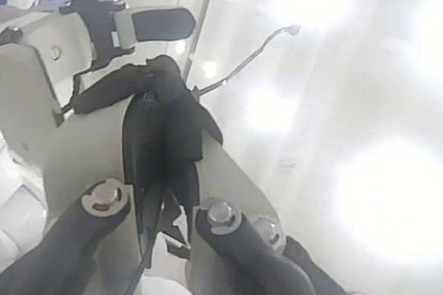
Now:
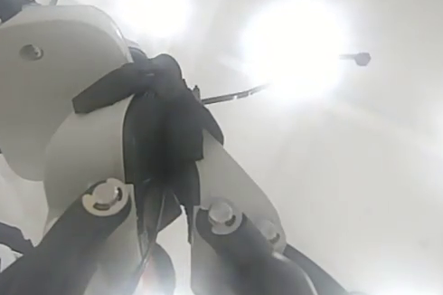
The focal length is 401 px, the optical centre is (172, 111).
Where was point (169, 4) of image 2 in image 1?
out of view
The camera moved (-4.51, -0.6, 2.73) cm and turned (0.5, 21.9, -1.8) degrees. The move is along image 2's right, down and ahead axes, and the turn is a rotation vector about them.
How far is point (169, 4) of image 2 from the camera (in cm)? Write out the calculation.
Same point in image 1: out of view, so can't triangulate
Depth by eye ≈ 594.8 cm
